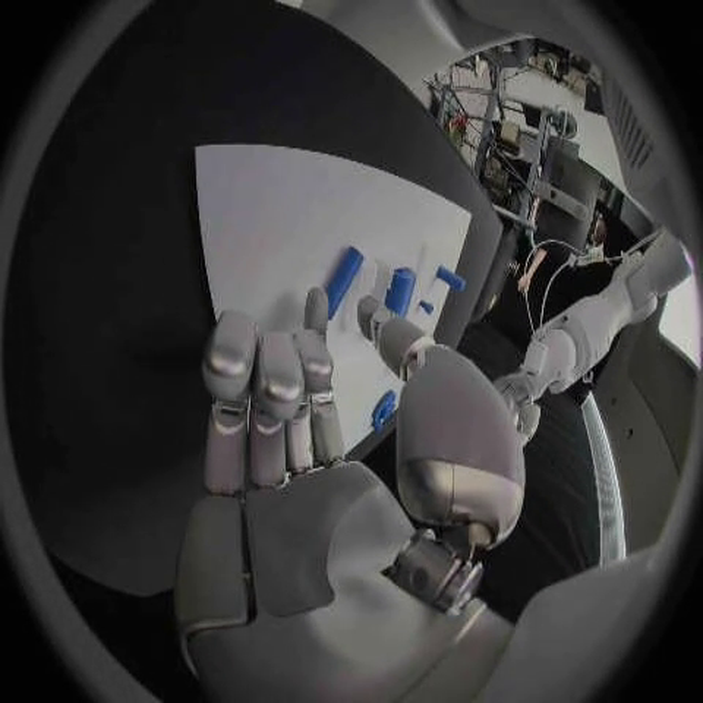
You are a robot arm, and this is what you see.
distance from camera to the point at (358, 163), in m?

The point at (358, 163) sits about 0.120 m away.

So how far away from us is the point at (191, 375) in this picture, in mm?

The camera is 116 mm from the point at (191, 375).

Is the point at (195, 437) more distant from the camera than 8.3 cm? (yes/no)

Yes.

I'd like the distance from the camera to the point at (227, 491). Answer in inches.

Around 2.7 in.

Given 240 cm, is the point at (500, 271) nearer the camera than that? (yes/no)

Yes.

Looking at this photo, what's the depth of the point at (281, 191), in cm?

Approximately 10.0 cm.

